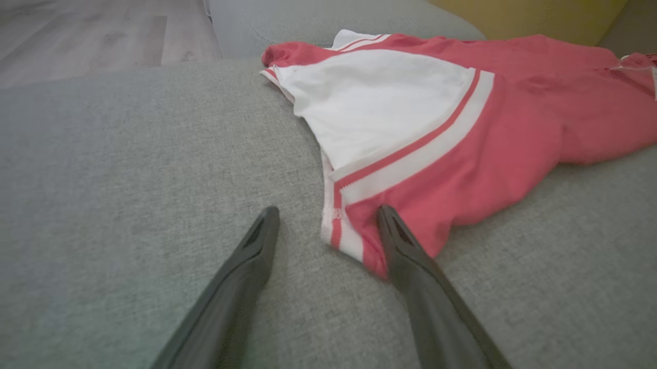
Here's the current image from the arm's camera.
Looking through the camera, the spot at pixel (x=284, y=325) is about 3.0 in away.
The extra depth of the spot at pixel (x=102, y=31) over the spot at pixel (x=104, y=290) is 49.6 in.
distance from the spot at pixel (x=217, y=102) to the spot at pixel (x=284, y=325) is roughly 5.8 in
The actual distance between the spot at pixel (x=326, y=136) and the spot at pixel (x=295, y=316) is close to 3.3 in.
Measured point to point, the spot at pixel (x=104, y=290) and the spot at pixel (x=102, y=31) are 78.5 in apart.
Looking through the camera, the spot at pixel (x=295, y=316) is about 3.1 in away.
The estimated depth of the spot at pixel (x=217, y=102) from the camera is 6.4 in.
